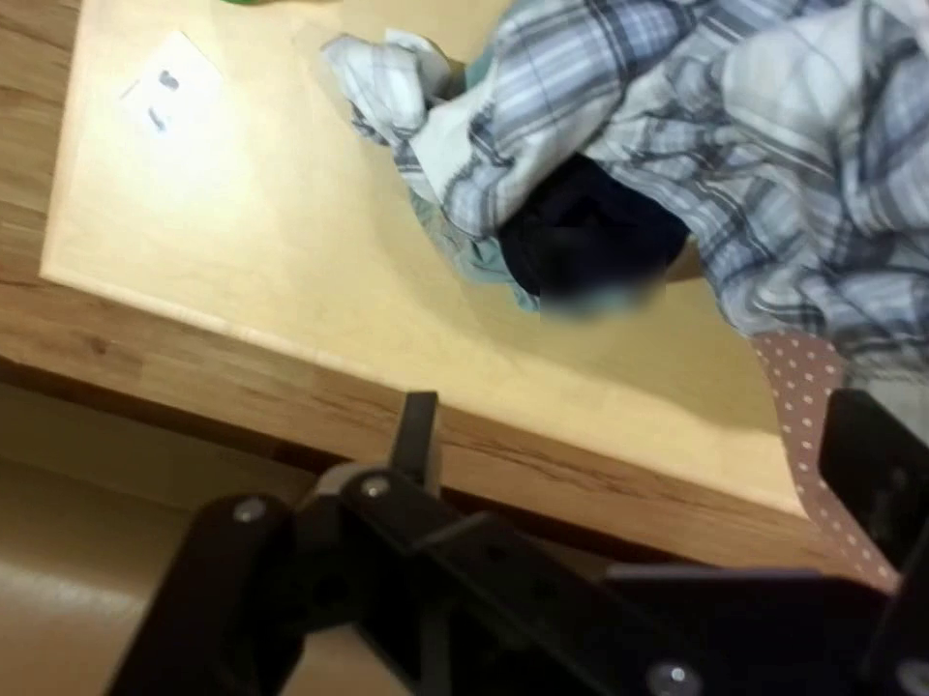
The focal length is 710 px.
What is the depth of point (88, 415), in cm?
109.6
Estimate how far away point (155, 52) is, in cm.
63.6
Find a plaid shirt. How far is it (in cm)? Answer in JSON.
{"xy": [870, 138], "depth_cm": 31.6}
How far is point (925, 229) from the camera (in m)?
0.298
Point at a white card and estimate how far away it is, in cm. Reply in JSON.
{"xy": [169, 98], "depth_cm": 64.5}
